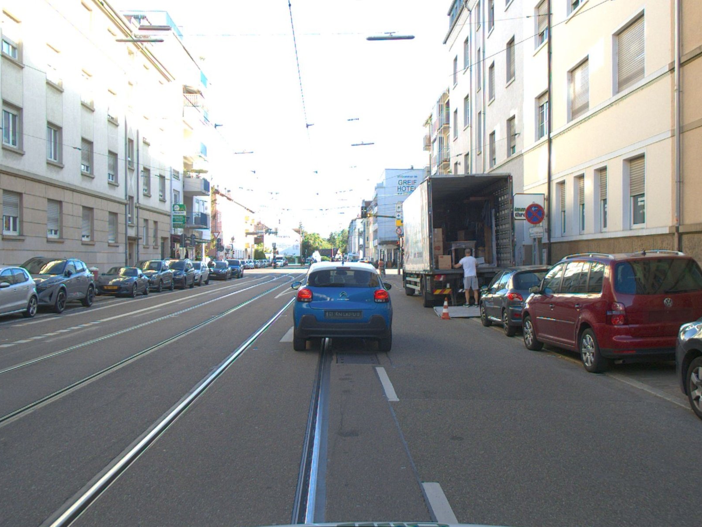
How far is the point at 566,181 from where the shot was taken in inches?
910

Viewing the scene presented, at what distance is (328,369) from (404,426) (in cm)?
352

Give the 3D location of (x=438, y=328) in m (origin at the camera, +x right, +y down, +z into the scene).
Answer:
(2.01, 1.43, 16.31)

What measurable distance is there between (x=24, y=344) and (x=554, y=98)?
60.6 ft

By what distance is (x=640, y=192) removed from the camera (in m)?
18.0

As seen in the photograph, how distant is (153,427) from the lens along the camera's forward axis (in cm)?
671

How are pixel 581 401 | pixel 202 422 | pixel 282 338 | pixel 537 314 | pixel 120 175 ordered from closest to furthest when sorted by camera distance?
pixel 202 422 < pixel 581 401 < pixel 537 314 < pixel 282 338 < pixel 120 175

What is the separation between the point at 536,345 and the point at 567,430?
6381 millimetres

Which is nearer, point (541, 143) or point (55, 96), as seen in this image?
point (541, 143)

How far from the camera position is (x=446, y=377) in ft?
30.5

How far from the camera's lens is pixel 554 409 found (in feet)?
24.7

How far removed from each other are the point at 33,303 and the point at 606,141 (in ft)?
55.2

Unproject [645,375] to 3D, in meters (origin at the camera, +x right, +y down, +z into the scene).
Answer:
(3.98, 1.44, 9.56)

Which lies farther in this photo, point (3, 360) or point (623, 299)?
point (3, 360)

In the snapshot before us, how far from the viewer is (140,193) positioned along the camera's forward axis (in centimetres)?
4536

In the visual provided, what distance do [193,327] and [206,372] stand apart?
6.84 m

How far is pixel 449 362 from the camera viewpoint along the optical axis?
10758 millimetres

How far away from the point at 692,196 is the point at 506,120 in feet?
55.1

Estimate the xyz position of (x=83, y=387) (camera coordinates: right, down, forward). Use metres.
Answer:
(-3.35, 1.47, 8.88)

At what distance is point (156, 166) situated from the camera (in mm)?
49271

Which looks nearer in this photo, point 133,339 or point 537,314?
point 537,314

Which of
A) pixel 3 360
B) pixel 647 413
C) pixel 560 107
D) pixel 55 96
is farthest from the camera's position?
pixel 55 96

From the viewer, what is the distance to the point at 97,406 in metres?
7.43
